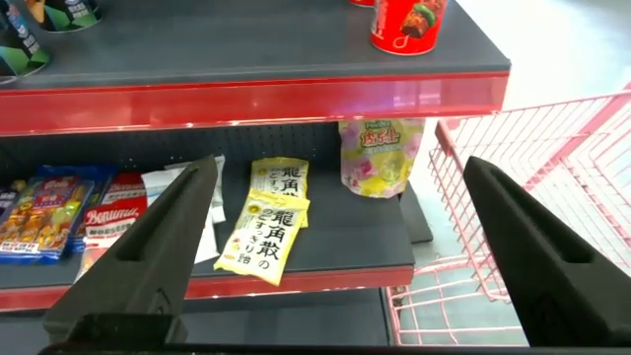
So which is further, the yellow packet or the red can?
The yellow packet.

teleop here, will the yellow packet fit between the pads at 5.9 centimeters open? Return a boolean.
False

